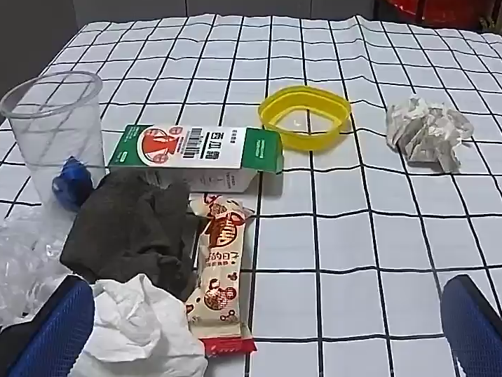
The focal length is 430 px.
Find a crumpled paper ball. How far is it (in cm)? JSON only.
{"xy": [430, 131], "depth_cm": 32.3}
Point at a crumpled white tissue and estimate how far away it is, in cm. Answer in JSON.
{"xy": [143, 352], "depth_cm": 17.8}
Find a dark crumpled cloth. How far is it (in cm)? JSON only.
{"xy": [132, 233], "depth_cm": 23.7}
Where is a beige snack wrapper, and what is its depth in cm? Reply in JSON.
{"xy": [221, 275], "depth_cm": 21.4}
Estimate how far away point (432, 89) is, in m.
0.433
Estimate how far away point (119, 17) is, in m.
1.181
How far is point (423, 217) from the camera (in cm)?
29.3
